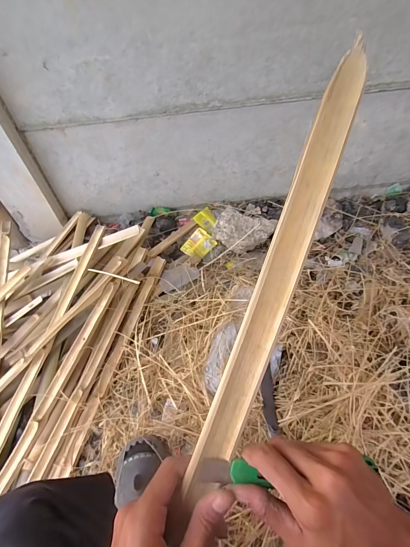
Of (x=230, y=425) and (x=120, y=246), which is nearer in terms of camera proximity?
(x=230, y=425)

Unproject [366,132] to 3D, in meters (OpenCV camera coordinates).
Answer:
(0.591, -0.516, 1.099)

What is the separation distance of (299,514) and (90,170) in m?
1.172

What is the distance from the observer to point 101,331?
922 millimetres

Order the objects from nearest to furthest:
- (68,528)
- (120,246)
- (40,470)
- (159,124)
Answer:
(68,528) < (40,470) < (159,124) < (120,246)

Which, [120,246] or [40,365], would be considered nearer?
[40,365]

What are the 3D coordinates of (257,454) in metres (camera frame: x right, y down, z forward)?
(0.045, 0.155, 0.256)

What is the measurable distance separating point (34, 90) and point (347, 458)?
1.136 m

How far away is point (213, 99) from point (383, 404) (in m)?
0.990

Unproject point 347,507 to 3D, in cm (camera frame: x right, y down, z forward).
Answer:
(10.7, 17.6, 22.5)

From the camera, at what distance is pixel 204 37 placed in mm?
814

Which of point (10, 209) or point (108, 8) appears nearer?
point (108, 8)

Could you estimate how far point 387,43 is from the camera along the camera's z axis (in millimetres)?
890

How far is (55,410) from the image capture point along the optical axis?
80.2cm

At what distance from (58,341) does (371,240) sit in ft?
3.762

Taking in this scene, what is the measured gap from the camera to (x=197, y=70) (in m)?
0.875

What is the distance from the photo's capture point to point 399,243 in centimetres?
112.4

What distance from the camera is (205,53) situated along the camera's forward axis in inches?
33.30

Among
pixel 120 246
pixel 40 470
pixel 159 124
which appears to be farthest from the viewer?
pixel 120 246

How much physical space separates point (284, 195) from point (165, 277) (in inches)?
23.73

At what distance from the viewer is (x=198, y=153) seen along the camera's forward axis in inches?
42.95

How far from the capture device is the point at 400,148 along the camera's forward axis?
1.120 metres

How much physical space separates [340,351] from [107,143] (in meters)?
0.994
